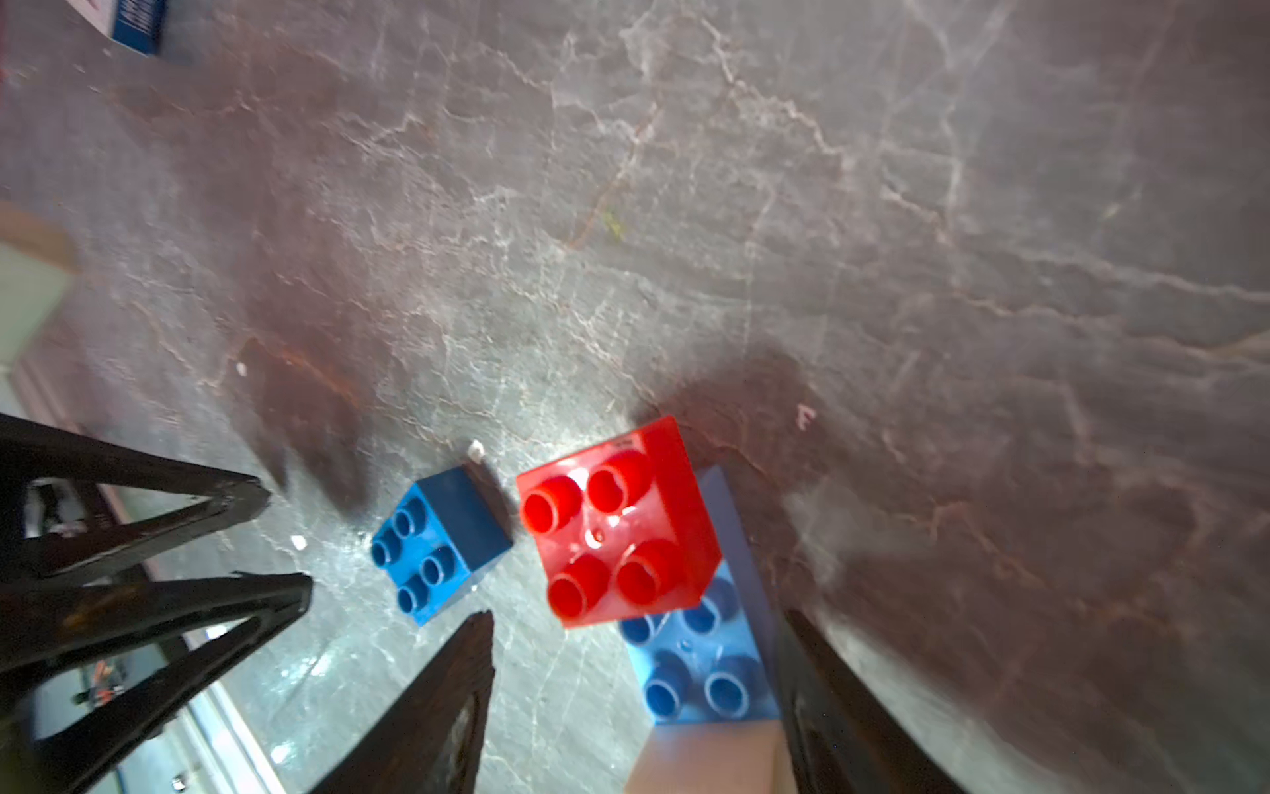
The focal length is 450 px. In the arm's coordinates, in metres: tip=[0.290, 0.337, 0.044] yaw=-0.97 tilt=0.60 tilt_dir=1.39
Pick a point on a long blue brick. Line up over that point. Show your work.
Long blue brick: pixel (701, 660)
Where the gripper would land: (650, 619)
Gap right in the image ≈ 0.012 m
Gap up in the image ≈ -0.007 m
Image right, in the arm's axes = (cos(yaw), sin(yaw)) = (cos(-0.97), sin(-0.97)) = (0.565, -0.825)
Image up, in the arm's axes = (-sin(yaw), cos(yaw)) = (0.825, 0.565)
Move = gap right × image right + gap up × image up = 0.012 × (0.565, -0.825) + (-0.007) × (0.825, 0.565) = (0.001, -0.014) m
New position = tip + move = (0.290, 0.337) + (0.001, -0.014) = (0.291, 0.323) m
Distance to move = √(0.001² + (-0.014)²) = 0.014 m
Lined up before moving (within 0.02 m)? 0.014 < 0.02, so yes
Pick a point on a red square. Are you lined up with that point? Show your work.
Red square: pixel (618, 523)
Where the gripper would land: (650, 619)
Gap right in the image ≈ -0.002 m
Gap up in the image ≈ 0.026 m
Image right, in the arm's axes = (cos(yaw), sin(yaw)) = (cos(-0.97), sin(-0.97)) = (0.565, -0.825)
Image up, in the arm's axes = (-sin(yaw), cos(yaw)) = (0.825, 0.565)
Move = gap right × image right + gap up × image up = -0.002 × (0.565, -0.825) + 0.026 × (0.825, 0.565) = (0.020, 0.016) m
New position = tip + move = (0.290, 0.337) + (0.020, 0.016) = (0.310, 0.353) m
Distance to move = √(0.020² + 0.016²) = 0.026 m
Lined up (within 0.02 m)? 0.026 ≥ 0.02, so no
